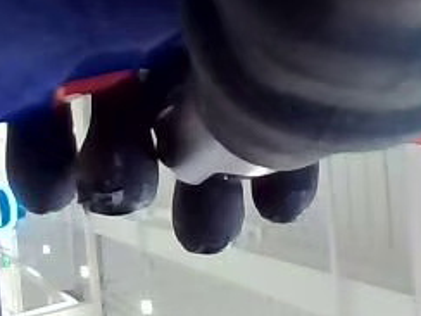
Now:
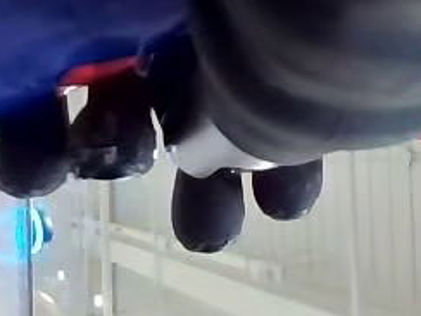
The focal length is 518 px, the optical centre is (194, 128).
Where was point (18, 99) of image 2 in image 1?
on the gripper
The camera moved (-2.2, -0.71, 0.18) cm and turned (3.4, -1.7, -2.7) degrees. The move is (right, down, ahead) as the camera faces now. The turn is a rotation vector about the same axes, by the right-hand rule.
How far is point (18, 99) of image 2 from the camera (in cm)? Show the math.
Same point in image 1: it moves with the camera, so can't triangulate
Depth ~ 10.3 cm
